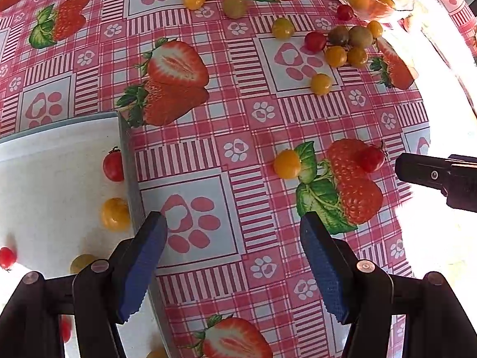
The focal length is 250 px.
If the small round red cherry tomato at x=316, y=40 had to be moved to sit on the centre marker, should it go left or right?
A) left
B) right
A) left

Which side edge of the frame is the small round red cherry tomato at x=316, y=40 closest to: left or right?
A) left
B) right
B) right

